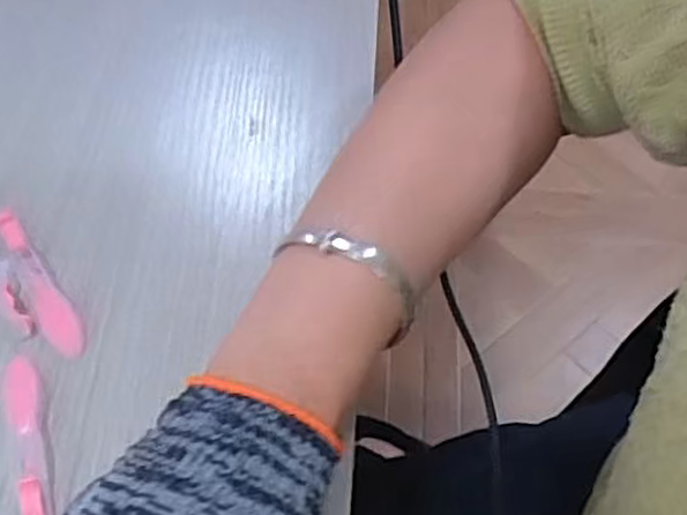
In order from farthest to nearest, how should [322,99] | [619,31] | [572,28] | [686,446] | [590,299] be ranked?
[590,299] → [322,99] → [572,28] → [619,31] → [686,446]

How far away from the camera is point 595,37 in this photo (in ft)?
0.958

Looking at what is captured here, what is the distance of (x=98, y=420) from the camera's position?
314 millimetres

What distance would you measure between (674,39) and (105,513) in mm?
231

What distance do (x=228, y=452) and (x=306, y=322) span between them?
52mm

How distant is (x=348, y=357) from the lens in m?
0.274

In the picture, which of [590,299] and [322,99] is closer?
[322,99]

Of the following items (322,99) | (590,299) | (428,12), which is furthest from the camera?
(428,12)

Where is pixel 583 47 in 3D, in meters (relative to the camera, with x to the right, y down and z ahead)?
(0.088, -0.077, 0.301)

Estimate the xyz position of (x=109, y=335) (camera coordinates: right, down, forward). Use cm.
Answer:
(-9.5, 3.2, 33.5)

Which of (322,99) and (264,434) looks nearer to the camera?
(264,434)

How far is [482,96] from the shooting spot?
31.6 cm

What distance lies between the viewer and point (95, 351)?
1.082ft

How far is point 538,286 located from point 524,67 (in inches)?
35.70

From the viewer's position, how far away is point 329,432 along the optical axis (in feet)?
0.862

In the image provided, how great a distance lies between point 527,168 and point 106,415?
19.3 centimetres

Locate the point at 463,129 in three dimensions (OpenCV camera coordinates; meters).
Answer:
(0.045, -0.048, 0.309)

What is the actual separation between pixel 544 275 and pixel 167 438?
3.260 feet

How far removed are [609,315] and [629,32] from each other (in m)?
0.971

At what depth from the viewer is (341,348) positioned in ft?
0.900

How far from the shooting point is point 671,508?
23.3 centimetres

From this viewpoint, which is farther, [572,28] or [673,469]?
[572,28]

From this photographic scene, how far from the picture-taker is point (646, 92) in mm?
282
